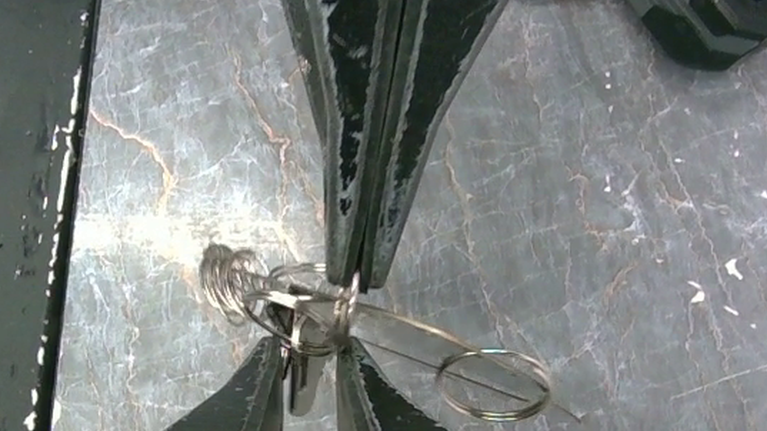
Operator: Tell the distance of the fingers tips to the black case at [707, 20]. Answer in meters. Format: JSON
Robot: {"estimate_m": 0.279}
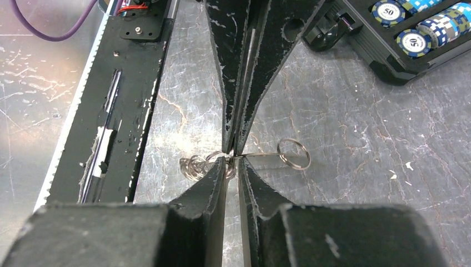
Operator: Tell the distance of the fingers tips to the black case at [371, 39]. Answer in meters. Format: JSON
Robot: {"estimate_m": 0.273}
